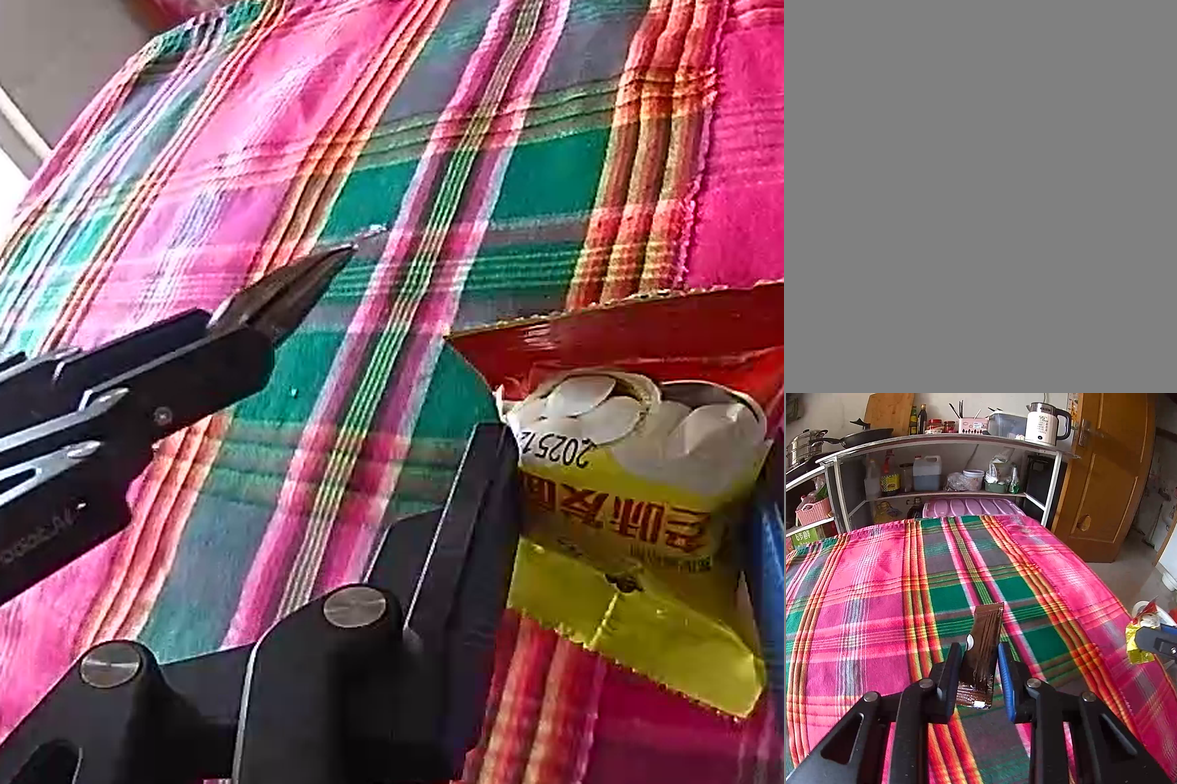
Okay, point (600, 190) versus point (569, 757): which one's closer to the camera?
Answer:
point (569, 757)
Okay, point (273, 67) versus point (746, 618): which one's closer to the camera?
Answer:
point (746, 618)
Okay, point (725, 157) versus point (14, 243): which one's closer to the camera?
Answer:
point (725, 157)
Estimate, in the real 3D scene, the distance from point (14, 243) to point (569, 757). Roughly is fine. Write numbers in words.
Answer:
forty-eight centimetres
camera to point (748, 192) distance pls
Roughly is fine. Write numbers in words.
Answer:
twenty centimetres
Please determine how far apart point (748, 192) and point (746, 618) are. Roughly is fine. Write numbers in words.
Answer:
thirteen centimetres
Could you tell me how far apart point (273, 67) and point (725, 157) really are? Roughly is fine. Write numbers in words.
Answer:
thirty centimetres
